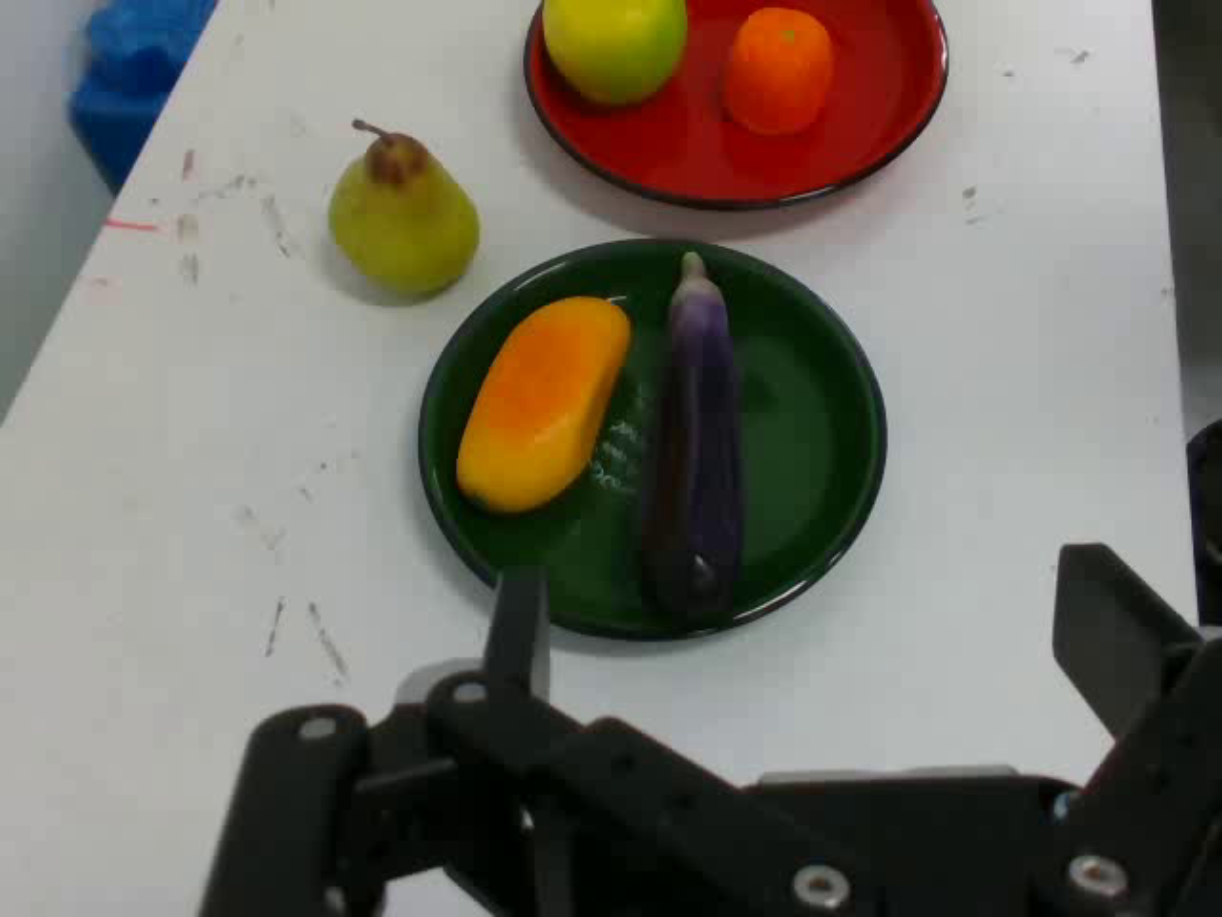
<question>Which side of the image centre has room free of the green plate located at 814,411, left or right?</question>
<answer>left</answer>
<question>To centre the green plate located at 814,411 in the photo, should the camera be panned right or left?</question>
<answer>right</answer>
